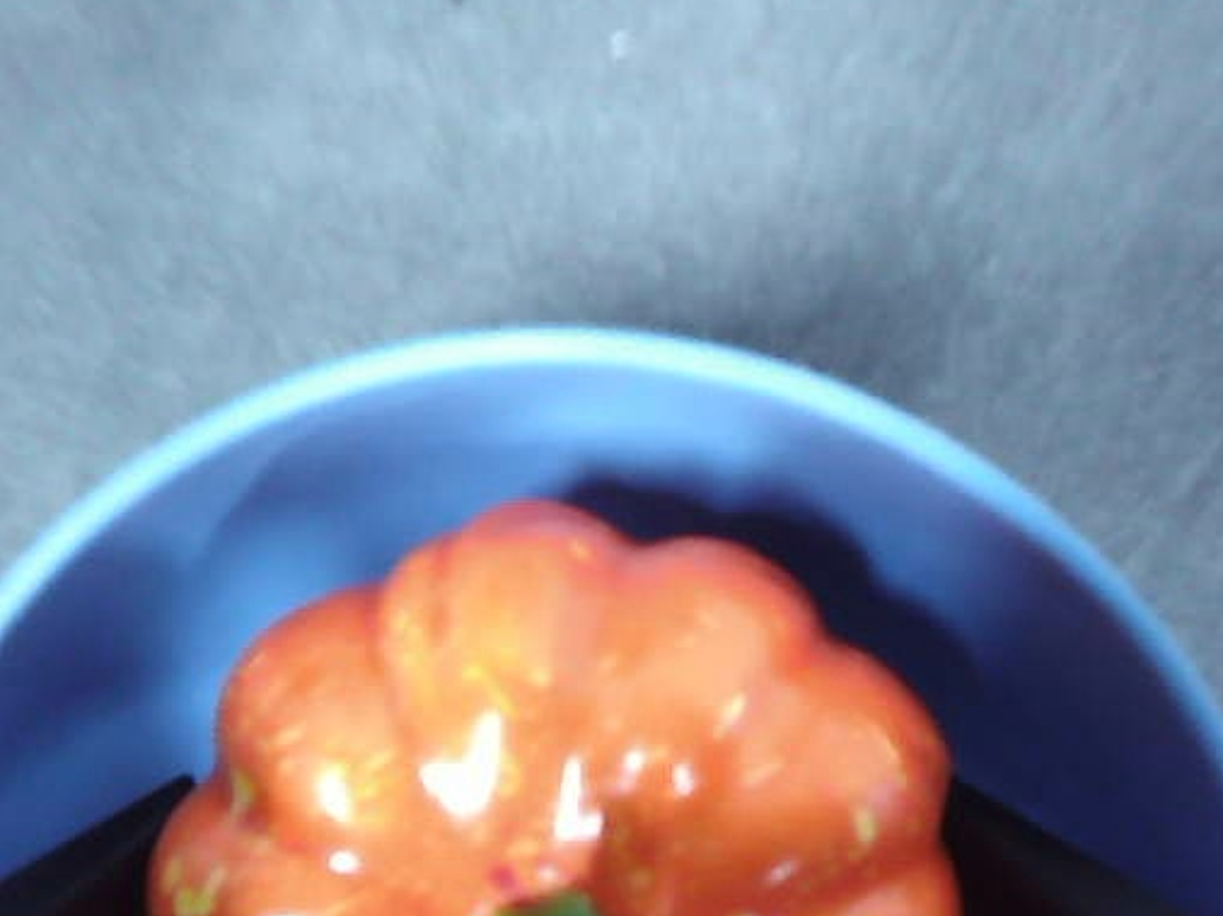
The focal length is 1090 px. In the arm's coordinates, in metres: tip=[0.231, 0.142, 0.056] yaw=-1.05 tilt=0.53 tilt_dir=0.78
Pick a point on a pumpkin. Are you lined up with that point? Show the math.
Pumpkin: pixel (561, 818)
Where the gripper would land: (566, 809)
Error right in the image ≈ 0.005 m
Error up in the image ≈ 0.002 m
Image right, in the arm's axes = (cos(yaw), sin(yaw)) = (cos(-1.05), sin(-1.05)) = (0.498, -0.867)
Image up, in the arm's axes = (-sin(yaw), cos(yaw)) = (0.867, 0.498)
Move = error right × image right + error up × image up = 0.005 × (0.498, -0.867) + 0.002 × (0.867, 0.498) = (0.004, -0.003) m
Target = tip + move = (0.231, 0.142) + (0.004, -0.003) = (0.235, 0.139) m
Distance to move = √(0.004² + (-0.003)²) = 0.005 m
Lined up (within 0.02 m)? 0.005 < 0.02, so yes
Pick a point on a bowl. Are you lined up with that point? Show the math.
Bowl: pixel (56, 675)
Where the gripper would land: (566, 809)
Error right in the image ≈ -0.051 m
Error up in the image ≈ 0.014 m
Image right, in the arm's axes = (cos(yaw), sin(yaw)) = (cos(-1.05), sin(-1.05)) = (0.498, -0.867)
Image up, in the arm's axes = (-sin(yaw), cos(yaw)) = (0.867, 0.498)
Move = error right × image right + error up × image up = -0.051 × (0.498, -0.867) + 0.014 × (0.867, 0.498) = (-0.013, 0.051) m
Target = tip + move = (0.231, 0.142) + (-0.013, 0.051) = (0.218, 0.193) m
Distance to move = √((-0.013)² + 0.051²) = 0.053 m
Lined up (within 0.02 m)? 0.053 ≥ 0.02, so no
